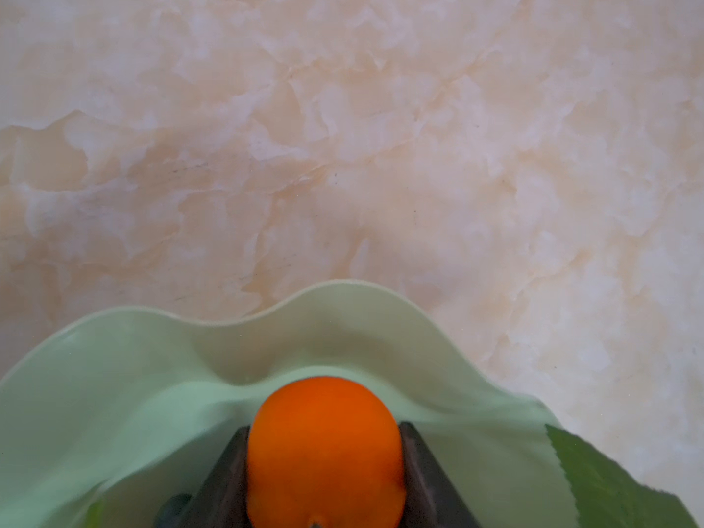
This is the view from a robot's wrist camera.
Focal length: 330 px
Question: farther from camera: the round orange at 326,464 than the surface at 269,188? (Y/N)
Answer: N

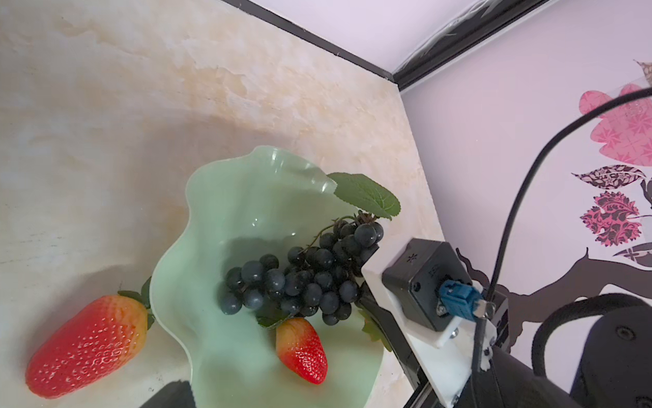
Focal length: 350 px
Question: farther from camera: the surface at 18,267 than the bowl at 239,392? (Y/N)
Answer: N

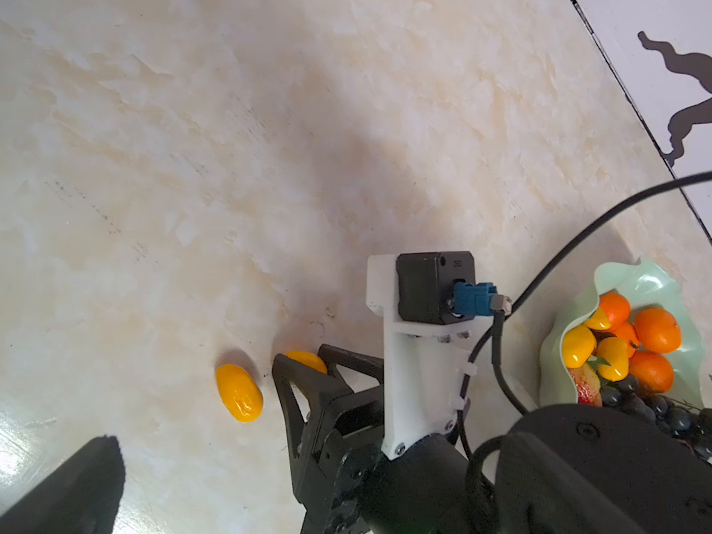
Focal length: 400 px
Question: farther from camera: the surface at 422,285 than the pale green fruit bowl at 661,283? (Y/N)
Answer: N

